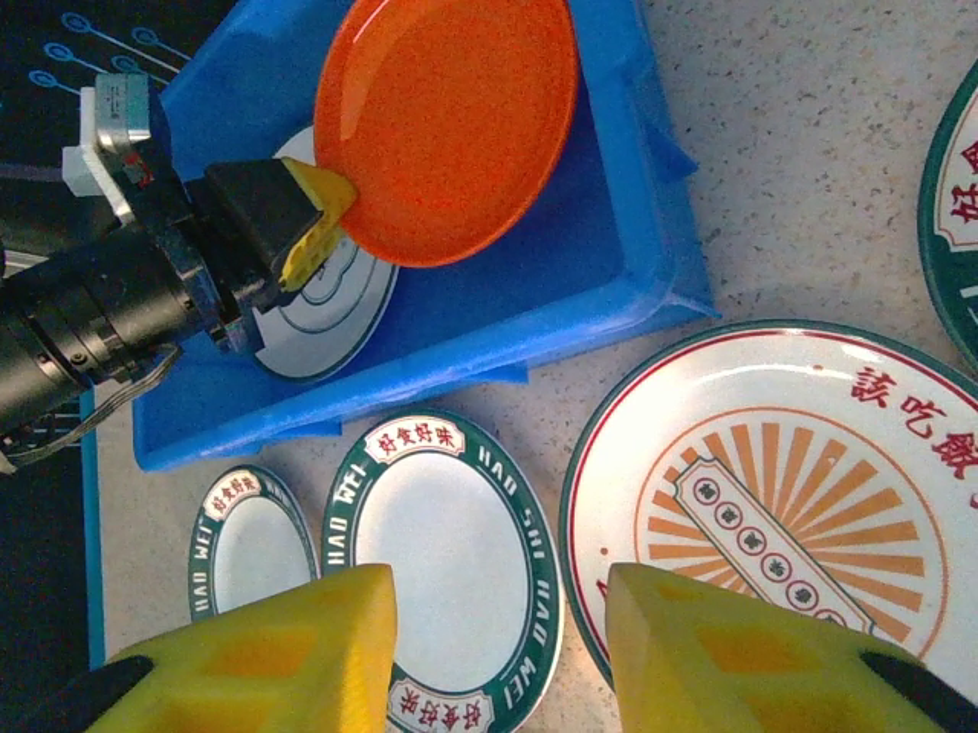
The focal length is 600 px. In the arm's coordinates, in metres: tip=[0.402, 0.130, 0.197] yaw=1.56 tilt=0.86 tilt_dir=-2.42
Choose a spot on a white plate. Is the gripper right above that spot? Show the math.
White plate: at (789, 464)
Where the gripper would land: (780, 507)
Error right in the image ≈ 0.005 m
Error up in the image ≈ 0.016 m
Image right, in the arm's axes = (cos(yaw), sin(yaw)) = (cos(1.56), sin(1.56)) = (0.011, 1.000)
Image up, in the arm's axes = (-sin(yaw), cos(yaw)) = (-1.000, 0.011)
Move = error right × image right + error up × image up = 0.005 × (0.011, 1.000) + 0.016 × (-1.000, 0.011) = (-0.016, 0.005) m
New position = tip + move = (0.402, 0.130) + (-0.016, 0.005) = (0.386, 0.135) m
Distance to move = √((-0.016)² + 0.005²) = 0.017 m
Lined up (within 0.02 m)? 0.017 < 0.02, so yes
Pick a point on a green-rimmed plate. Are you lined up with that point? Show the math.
Green-rimmed plate: at (949, 191)
Where the gripper would land: (780, 507)
Error right in the image ≈ 0.063 m
Error up in the image ≈ 0.106 m
Image right, in the arm's axes = (cos(yaw), sin(yaw)) = (cos(1.56), sin(1.56)) = (0.011, 1.000)
Image up, in the arm's axes = (-sin(yaw), cos(yaw)) = (-1.000, 0.011)
Move = error right × image right + error up × image up = 0.063 × (0.011, 1.000) + 0.106 × (-1.000, 0.011) = (-0.105, 0.064) m
New position = tip + move = (0.402, 0.130) + (-0.105, 0.064) = (0.297, 0.194) m
Distance to move = √((-0.105)² + 0.064²) = 0.123 m
Lined up (within 0.02 m)? 0.123 ≥ 0.02, so no
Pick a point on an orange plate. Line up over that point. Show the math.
Orange plate: at (446, 98)
Where the gripper would land: (780, 507)
Error right in the image ≈ -0.126 m
Error up in the image ≈ 0.197 m
Image right, in the arm's axes = (cos(yaw), sin(yaw)) = (cos(1.56), sin(1.56)) = (0.011, 1.000)
Image up, in the arm's axes = (-sin(yaw), cos(yaw)) = (-1.000, 0.011)
Move = error right × image right + error up × image up = -0.126 × (0.011, 1.000) + 0.197 × (-1.000, 0.011) = (-0.198, -0.124) m
New position = tip + move = (0.402, 0.130) + (-0.198, -0.124) = (0.204, 0.006) m
Distance to move = √((-0.198)² + (-0.124)²) = 0.234 m
Lined up already (within 0.02 m)? 0.234 ≥ 0.02, so no
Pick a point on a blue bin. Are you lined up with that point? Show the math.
Blue bin: at (599, 268)
Where the gripper would land: (780, 507)
Error right in the image ≈ -0.071 m
Error up in the image ≈ 0.109 m
Image right, in the arm's axes = (cos(yaw), sin(yaw)) = (cos(1.56), sin(1.56)) = (0.011, 1.000)
Image up, in the arm's axes = (-sin(yaw), cos(yaw)) = (-1.000, 0.011)
Move = error right × image right + error up × image up = -0.071 × (0.011, 1.000) + 0.109 × (-1.000, 0.011) = (-0.110, -0.070) m
New position = tip + move = (0.402, 0.130) + (-0.110, -0.070) = (0.292, 0.060) m
Distance to move = √((-0.110)² + (-0.070)²) = 0.130 m
Lined up (within 0.02 m)? 0.130 ≥ 0.02, so no
